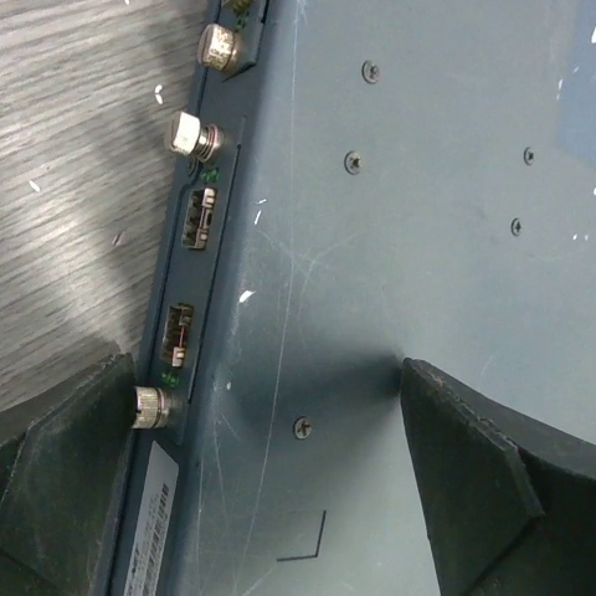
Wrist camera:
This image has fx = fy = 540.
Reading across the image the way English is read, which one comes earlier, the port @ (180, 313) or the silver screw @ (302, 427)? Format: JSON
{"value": "the port"}
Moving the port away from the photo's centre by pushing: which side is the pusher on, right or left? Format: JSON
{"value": "right"}
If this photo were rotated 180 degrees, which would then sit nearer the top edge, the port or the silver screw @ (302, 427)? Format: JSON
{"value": "the silver screw"}
